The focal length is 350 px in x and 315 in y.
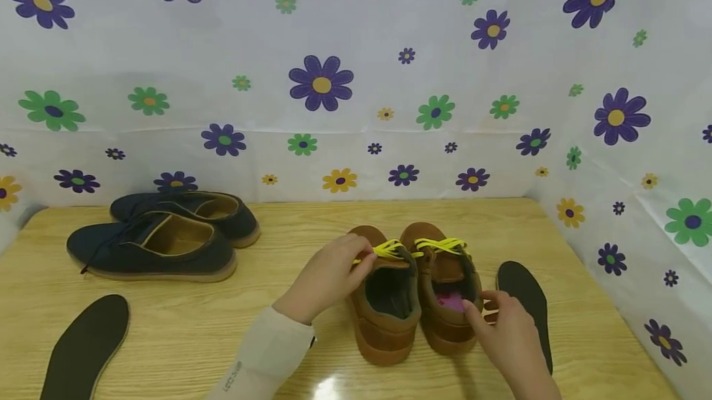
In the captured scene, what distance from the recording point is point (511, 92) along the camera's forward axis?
608 millimetres

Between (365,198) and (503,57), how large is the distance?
379mm

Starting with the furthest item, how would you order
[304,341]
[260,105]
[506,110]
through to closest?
1. [506,110]
2. [260,105]
3. [304,341]

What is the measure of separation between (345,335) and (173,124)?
0.45m

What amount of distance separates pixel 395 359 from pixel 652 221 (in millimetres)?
438

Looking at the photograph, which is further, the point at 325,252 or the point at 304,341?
the point at 325,252

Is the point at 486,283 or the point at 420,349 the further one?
the point at 486,283

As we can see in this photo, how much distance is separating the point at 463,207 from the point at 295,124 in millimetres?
402

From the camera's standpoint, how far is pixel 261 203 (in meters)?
0.70

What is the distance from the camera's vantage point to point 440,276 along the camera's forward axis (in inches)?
20.38

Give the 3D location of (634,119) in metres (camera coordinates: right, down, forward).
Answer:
(0.426, -0.136, 0.518)

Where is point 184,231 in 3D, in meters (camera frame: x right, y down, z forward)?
(-0.277, 0.057, 0.576)

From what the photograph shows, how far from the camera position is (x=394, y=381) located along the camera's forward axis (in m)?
0.47

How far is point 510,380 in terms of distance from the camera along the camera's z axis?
349 millimetres

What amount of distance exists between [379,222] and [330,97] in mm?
285

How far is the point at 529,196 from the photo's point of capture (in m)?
0.79

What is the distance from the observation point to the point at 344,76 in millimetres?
542

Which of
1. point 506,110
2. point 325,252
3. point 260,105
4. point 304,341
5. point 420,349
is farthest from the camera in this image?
point 506,110

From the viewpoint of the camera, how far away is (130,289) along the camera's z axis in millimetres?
545

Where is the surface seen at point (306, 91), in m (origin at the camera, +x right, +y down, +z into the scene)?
(-0.076, -0.188, 0.552)

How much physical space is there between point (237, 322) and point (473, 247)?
43.9cm

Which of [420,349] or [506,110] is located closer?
[420,349]

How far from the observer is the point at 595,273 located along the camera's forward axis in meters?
0.61
